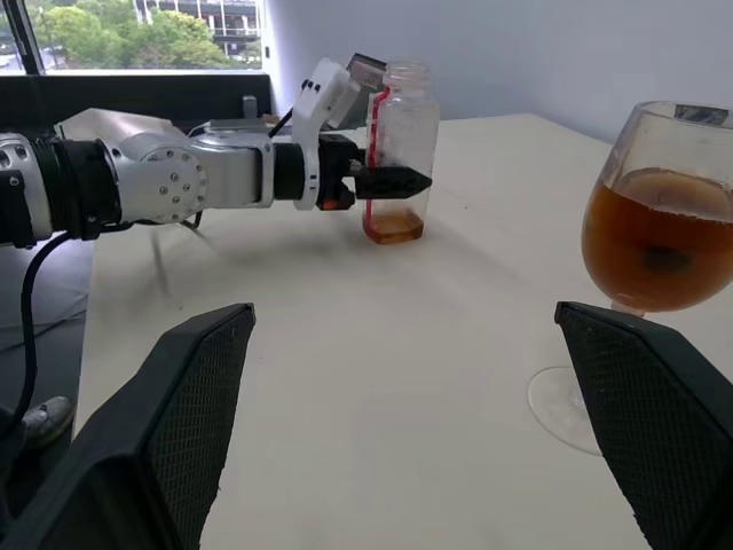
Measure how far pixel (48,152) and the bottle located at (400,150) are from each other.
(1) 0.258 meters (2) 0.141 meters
1
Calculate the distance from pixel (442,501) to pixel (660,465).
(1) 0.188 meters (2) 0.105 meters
1
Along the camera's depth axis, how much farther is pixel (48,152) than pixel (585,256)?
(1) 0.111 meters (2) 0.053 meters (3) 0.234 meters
2
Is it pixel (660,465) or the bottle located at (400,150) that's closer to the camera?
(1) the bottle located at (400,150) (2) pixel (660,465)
2
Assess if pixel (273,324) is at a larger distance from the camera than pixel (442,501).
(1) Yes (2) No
1
